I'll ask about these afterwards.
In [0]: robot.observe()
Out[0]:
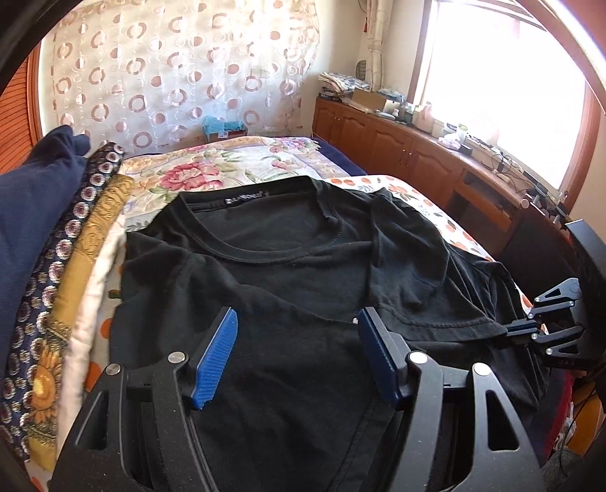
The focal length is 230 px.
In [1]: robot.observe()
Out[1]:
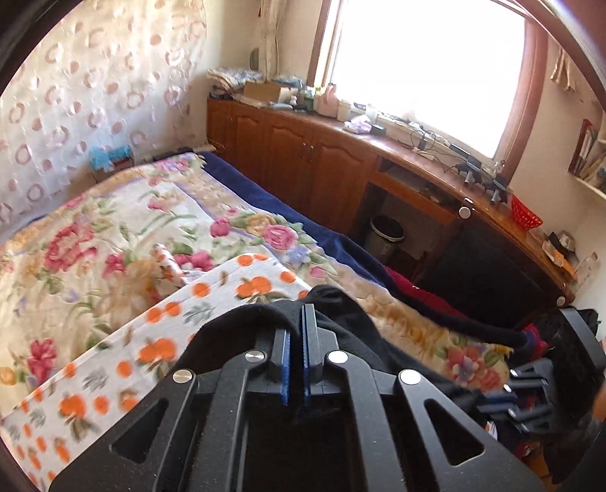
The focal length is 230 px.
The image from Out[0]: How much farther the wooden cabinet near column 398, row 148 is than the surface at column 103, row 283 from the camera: 1118 mm.
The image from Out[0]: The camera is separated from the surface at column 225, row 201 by 270 mm.
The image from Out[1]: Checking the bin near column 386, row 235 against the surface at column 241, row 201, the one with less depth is the surface at column 241, row 201.
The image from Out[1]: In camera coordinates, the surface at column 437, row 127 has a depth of 1058 mm.
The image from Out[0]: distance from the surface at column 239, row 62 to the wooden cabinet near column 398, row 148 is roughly 1329 mm
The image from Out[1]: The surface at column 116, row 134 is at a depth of 1086 mm.
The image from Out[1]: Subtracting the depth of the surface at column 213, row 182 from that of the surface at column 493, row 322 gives -389 mm.
